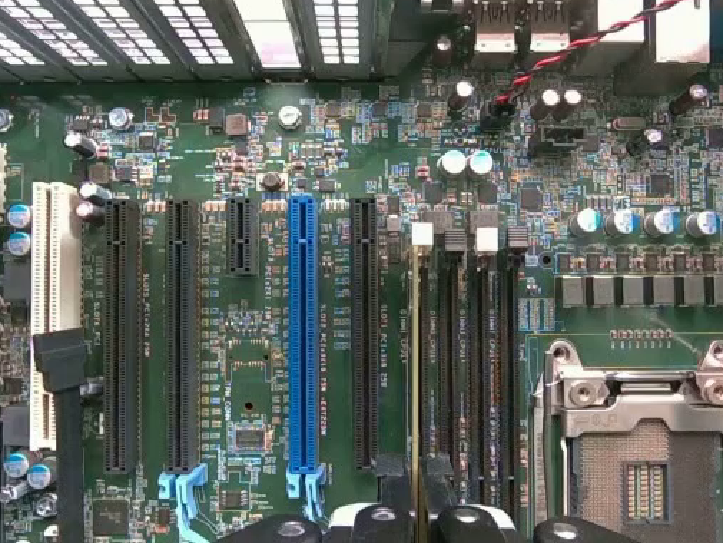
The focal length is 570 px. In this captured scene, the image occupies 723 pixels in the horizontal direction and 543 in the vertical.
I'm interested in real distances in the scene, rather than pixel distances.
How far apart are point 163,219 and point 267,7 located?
8.2cm

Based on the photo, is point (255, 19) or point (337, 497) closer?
point (255, 19)

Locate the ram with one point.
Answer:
[415,357]

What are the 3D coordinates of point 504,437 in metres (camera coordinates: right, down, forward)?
(0.049, 0.057, 0.190)

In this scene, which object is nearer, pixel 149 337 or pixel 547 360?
pixel 547 360

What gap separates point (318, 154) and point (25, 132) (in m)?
0.10

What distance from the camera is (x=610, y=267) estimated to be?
0.19 m

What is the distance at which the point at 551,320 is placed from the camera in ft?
0.64

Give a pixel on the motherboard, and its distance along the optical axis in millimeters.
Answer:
[249, 399], 194 millimeters

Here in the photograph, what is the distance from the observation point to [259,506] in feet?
0.63

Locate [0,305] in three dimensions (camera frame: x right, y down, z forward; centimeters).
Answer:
(-12.4, 1.2, 19.5)

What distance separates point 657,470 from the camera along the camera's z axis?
0.19m

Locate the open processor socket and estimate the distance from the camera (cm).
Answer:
(649,469), 18.9 cm

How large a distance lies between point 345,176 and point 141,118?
7.5 cm

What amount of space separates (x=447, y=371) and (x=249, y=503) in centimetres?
8.1

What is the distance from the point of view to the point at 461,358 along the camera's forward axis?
0.628 feet

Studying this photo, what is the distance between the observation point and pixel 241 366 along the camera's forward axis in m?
0.20

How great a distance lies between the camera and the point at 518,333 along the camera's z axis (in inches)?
7.57

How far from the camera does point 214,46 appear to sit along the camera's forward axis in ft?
0.57
